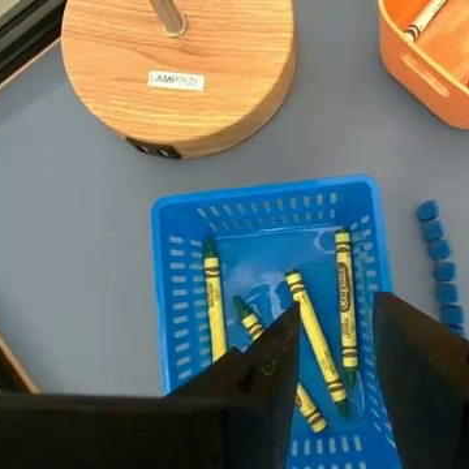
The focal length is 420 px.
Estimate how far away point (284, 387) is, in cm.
6.9
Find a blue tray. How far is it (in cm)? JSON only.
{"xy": [272, 223], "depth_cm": 24.7}
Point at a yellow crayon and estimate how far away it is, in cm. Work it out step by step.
Position in the image: (292, 278)
Edges: (290, 271), (346, 415)
Span in the image = √((346 − 290)² + (415 − 271)²) = 155 px
True span ≈ 8.9 cm
Distance from the camera = focal length × true span / span in the image = 420 × 8.9 / 155 = 24.1 cm
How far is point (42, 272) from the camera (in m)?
0.27
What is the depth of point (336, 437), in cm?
24.1
